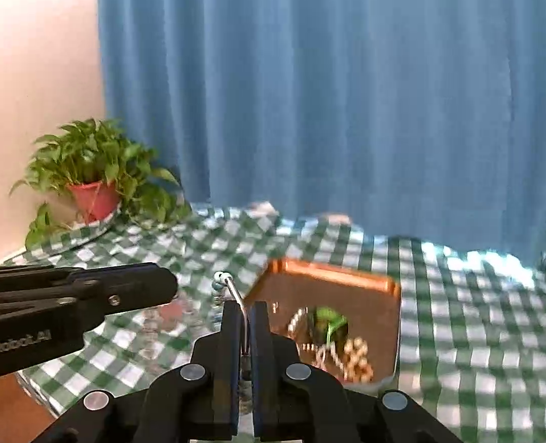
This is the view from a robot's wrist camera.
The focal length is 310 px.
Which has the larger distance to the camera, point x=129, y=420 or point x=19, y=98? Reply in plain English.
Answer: Probably point x=19, y=98.
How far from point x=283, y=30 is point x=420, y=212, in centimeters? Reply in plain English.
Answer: Just about 50.2 cm.
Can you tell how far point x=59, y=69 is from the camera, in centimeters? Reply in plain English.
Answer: About 68.6 cm from the camera.
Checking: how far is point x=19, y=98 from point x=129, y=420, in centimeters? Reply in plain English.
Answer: That's roughly 91.9 cm.
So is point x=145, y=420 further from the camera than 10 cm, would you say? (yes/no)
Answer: no
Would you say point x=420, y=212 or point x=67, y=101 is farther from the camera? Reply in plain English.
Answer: Point x=67, y=101, I'd say.
